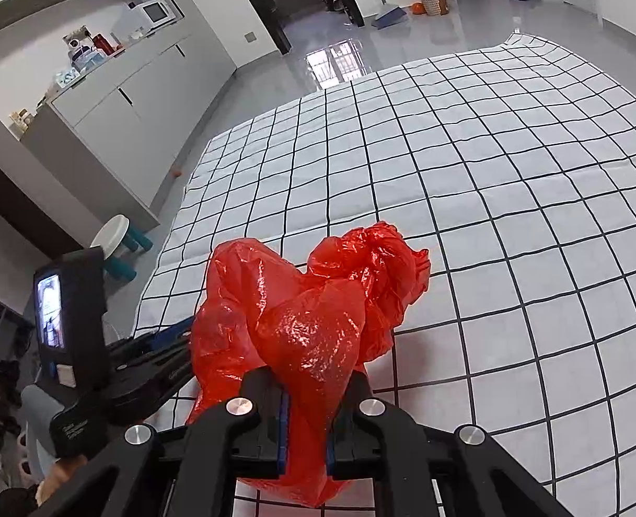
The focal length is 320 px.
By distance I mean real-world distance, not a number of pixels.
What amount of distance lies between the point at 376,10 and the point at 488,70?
2640 mm

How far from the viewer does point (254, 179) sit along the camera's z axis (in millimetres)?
407

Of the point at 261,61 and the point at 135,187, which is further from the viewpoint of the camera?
the point at 261,61

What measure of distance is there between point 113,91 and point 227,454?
1758mm

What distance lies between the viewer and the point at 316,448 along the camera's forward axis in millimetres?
92

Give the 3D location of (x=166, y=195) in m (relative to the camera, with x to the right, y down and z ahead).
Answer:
(-0.802, -0.342, 1.566)

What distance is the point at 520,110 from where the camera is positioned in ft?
0.960

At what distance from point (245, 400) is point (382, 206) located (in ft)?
0.775

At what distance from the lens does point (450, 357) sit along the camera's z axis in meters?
0.185

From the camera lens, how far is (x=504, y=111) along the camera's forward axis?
0.992 ft

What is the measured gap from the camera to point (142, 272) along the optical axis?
1259 millimetres

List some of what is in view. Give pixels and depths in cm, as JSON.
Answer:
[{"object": "crumpled red plastic bag", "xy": [312, 312], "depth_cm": 10.4}]

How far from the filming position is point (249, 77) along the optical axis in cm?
246.3

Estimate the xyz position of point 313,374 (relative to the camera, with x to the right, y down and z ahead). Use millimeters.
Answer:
(-1, 34, 90)

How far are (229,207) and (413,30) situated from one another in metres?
2.394

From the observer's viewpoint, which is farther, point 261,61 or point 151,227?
point 261,61

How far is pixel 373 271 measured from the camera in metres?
0.139
